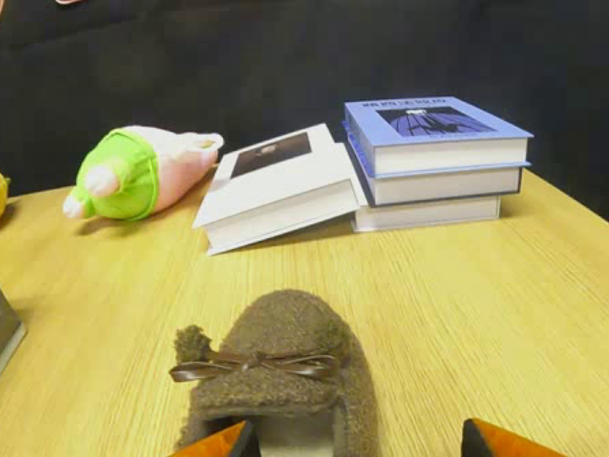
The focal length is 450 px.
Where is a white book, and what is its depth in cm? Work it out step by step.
Position in the image: (286, 185)
Edges: (198, 210), (352, 163)
Size in the image = sqrt((352 - 198)^2 + (210 - 163)^2) = 161 px
Real size: about 16.8 cm
Distance = focal length * real size / size in the image = 450 * 16.8 / 161 = 47.0 cm
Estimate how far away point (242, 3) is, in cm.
64.8
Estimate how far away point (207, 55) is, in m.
0.687
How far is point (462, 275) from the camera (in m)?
0.353
